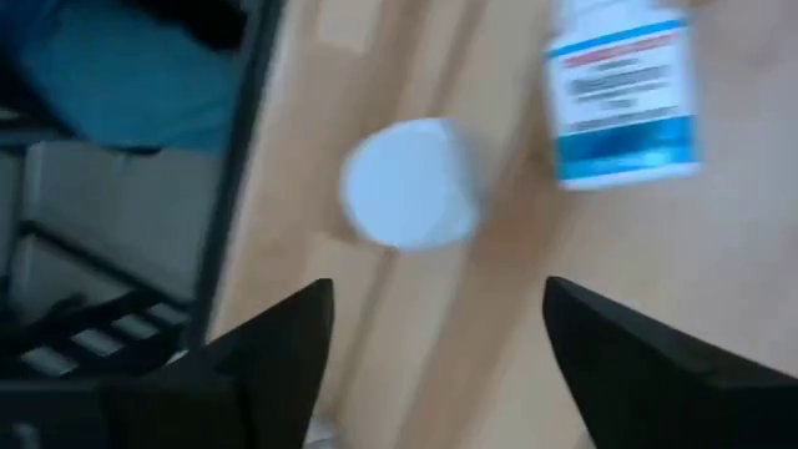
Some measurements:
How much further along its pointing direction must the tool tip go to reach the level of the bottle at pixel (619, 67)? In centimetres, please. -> 6.3 centimetres.
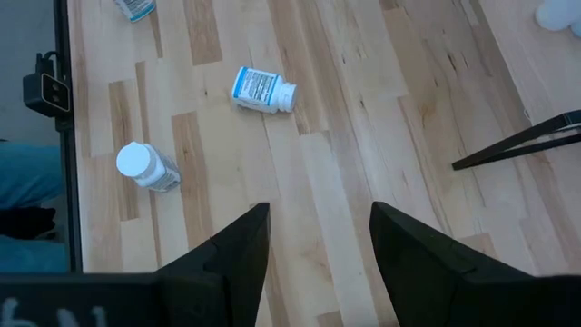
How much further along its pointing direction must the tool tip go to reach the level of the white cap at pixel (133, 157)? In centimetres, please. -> 21.9 centimetres.
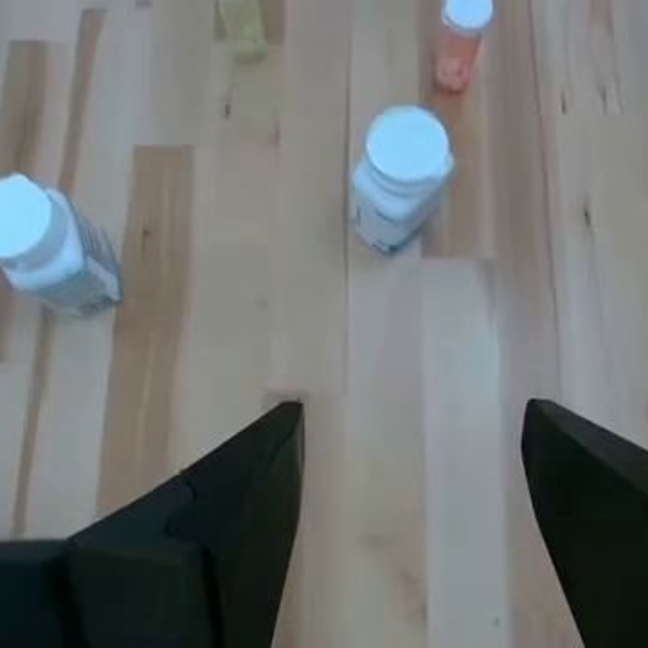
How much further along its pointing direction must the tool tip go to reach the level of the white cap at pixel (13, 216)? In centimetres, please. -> 16.6 centimetres.
